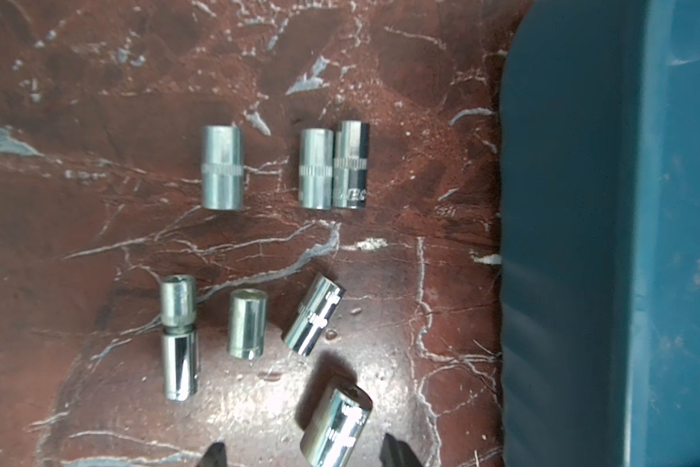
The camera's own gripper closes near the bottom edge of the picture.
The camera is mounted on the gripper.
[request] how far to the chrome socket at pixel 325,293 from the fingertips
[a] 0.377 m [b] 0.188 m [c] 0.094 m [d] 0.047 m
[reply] d
